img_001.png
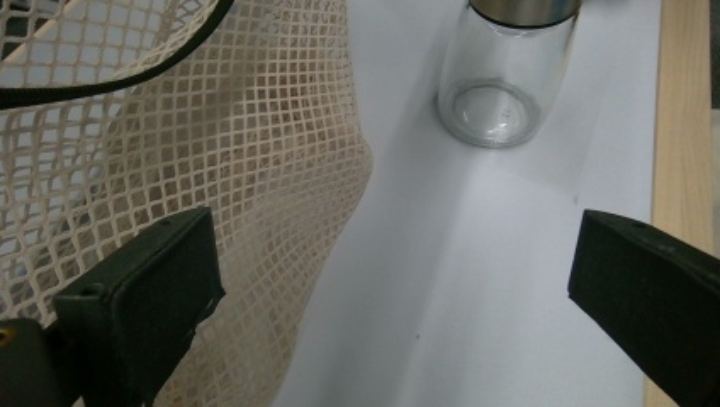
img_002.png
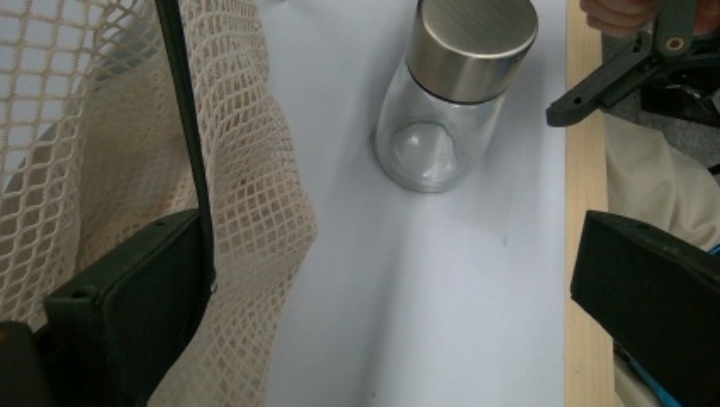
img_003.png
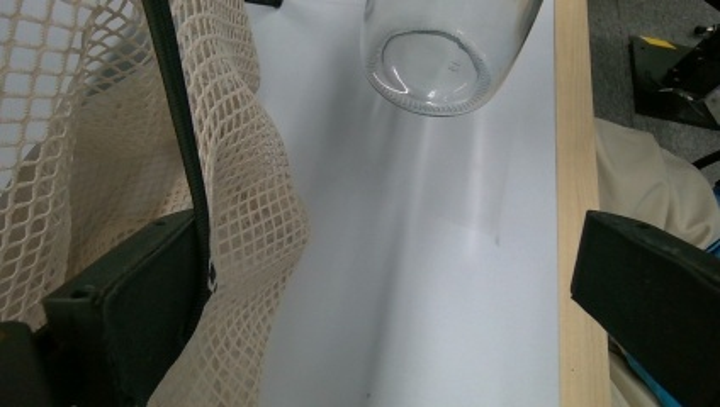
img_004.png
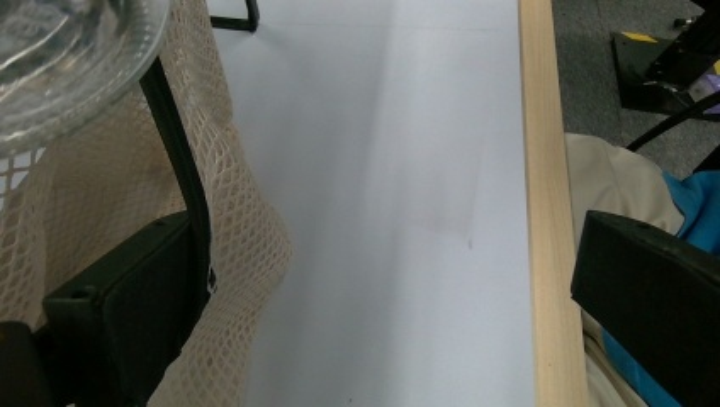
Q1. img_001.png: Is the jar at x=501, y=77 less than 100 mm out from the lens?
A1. no

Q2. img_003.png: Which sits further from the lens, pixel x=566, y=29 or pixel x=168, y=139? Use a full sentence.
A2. Depth comparison of pixel x=168, y=139 and pixel x=566, y=29: the farther is pixel x=566, y=29.

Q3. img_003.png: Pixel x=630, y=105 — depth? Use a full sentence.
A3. The distance between the lens and pixel x=630, y=105 is 1062 mm.

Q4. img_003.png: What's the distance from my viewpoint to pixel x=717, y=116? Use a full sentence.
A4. Pixel x=717, y=116 is at a depth of 1035 mm.

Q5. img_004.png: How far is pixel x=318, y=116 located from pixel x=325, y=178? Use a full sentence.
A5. As the crow flies, pixel x=318, y=116 to pixel x=325, y=178 is 56 mm.

